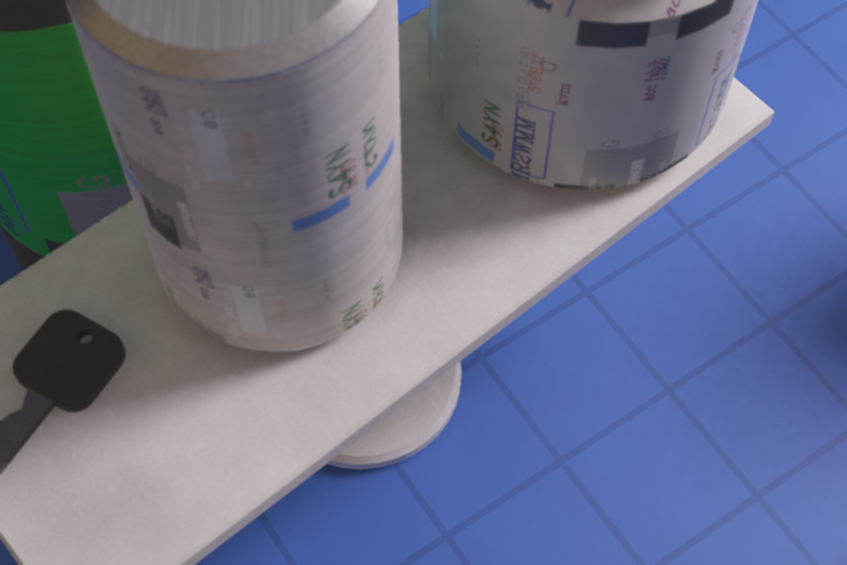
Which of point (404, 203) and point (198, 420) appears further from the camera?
point (404, 203)

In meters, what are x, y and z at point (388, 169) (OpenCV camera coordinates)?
(-0.008, -0.026, 0.318)

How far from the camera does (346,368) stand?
1.173 ft

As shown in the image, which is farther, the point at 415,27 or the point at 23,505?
the point at 415,27

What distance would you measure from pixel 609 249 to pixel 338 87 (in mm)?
231

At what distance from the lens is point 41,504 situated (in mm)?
339

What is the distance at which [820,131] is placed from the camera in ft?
1.674

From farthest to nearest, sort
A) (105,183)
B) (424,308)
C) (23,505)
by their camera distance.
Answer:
(105,183), (424,308), (23,505)

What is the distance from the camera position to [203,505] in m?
0.339

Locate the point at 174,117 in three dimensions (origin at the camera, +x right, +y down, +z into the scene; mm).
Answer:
(-48, -32, 268)

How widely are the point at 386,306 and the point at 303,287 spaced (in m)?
0.043

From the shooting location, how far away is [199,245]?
12.31 inches

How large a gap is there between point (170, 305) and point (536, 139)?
0.106m

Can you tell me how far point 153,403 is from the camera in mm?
353

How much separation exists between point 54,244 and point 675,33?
0.207 m

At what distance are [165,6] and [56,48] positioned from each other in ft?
0.308

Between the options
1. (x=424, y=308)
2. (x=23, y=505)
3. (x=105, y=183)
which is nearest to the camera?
(x=23, y=505)

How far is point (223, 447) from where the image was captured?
0.347 metres

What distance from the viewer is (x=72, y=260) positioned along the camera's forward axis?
1.224ft

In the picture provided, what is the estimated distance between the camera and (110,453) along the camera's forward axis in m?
0.346

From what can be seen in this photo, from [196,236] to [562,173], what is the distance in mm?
109

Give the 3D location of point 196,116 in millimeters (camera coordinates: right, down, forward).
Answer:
(-44, -32, 266)

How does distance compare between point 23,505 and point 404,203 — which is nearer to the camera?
point 23,505
